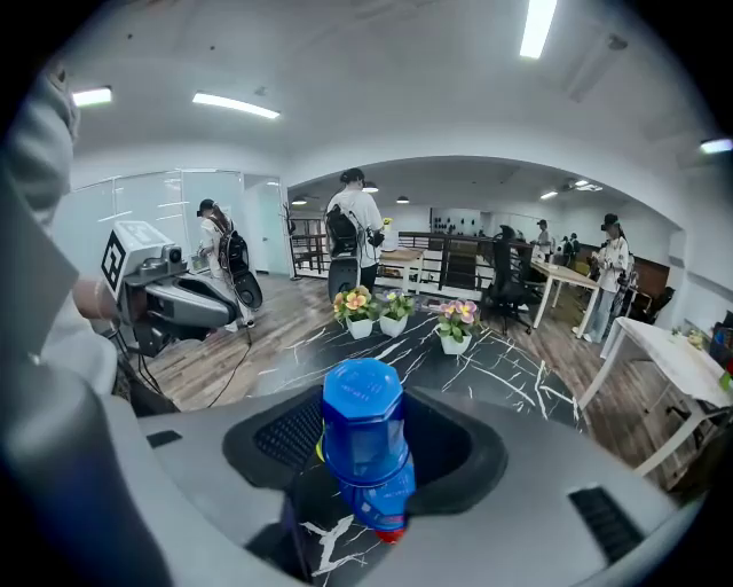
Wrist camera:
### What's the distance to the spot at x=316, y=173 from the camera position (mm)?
Depth: 2673mm.

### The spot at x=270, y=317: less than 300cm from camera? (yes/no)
yes

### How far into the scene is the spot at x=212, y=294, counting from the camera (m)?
The spot at x=212, y=294 sits about 0.176m away.

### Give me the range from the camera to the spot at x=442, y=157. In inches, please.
I'd say 71.6in.

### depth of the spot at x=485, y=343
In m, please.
Roughly 0.469m.

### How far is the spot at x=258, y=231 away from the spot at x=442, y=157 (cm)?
Somewhere around 392.5cm.

